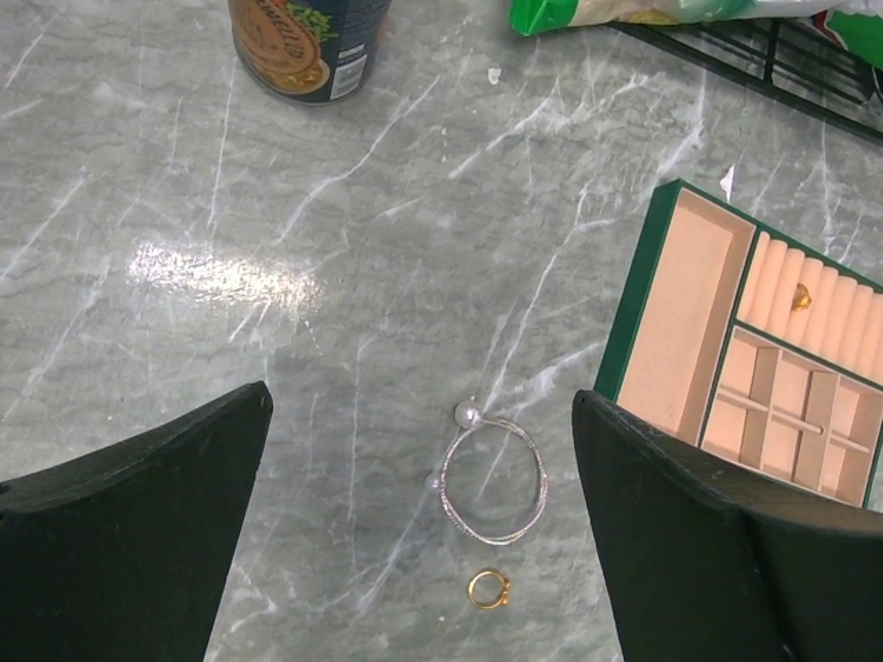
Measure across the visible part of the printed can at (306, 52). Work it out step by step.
Actual size ≈ 6.8 cm
Endpoints: (237, 52), (374, 52)
Size in the image = 374 - 237 = 137 px
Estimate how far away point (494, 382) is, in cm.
31.4
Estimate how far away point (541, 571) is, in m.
0.32
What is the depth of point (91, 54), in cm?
25.8
